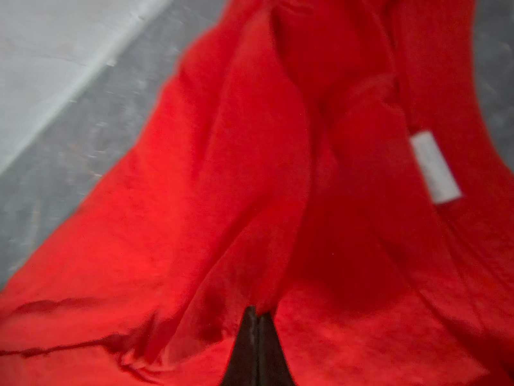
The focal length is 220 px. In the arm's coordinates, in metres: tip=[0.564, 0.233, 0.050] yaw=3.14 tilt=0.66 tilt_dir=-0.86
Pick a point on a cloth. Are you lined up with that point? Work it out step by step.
Cloth: at (256, 117)
Where the gripper would land if lowered vertically: (272, 298)
Error right in the picture: about -0.006 m
Error up in the picture: about 0.086 m
Picture right, in the arm's axes = (cos(yaw), sin(yaw)) = (cos(3.14), sin(3.14)) = (-1.000, 0.002)
Picture up, in the arm's axes = (-sin(yaw), cos(yaw)) = (-0.002, -1.000)
Move = error right * picture right + error up * picture up = -0.006 * (-1.000, 0.002) + 0.086 * (-0.002, -1.000) = (0.006, -0.086) m
New position = tip + move = (0.564, 0.233) + (0.006, -0.086) = (0.570, 0.147) m
Distance to move = sqrt(0.006^2 + (-0.086)^2) = 0.086 m
Lined up (within 0.02 m)? 0.086 >= 0.02, so no
